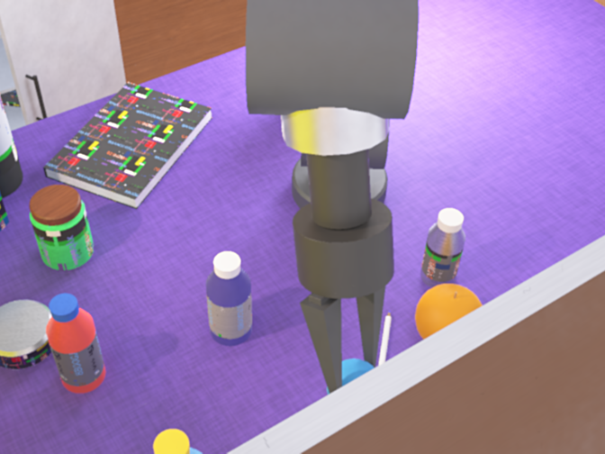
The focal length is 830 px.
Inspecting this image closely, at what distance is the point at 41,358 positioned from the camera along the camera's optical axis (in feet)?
3.251

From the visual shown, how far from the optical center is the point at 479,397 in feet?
1.717

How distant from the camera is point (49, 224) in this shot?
1.032 meters

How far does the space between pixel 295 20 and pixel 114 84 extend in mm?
1876

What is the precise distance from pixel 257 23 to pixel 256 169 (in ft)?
2.299

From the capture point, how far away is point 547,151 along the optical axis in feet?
4.235

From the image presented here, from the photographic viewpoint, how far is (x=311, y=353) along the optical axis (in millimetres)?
1018

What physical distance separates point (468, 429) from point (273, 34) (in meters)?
0.290

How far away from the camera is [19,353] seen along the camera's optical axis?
96.6cm

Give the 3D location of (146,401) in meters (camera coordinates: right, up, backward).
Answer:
(-0.182, -0.203, -0.965)

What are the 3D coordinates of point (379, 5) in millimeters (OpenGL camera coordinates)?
(51, 146, -550)

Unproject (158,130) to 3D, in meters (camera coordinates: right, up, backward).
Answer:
(-0.222, 0.149, -1.272)

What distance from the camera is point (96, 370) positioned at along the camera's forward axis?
0.958m

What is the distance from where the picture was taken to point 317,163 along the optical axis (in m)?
0.624

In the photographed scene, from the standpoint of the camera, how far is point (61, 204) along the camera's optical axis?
1.043m

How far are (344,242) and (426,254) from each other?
0.457 metres

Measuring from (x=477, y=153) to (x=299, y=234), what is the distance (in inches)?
27.51
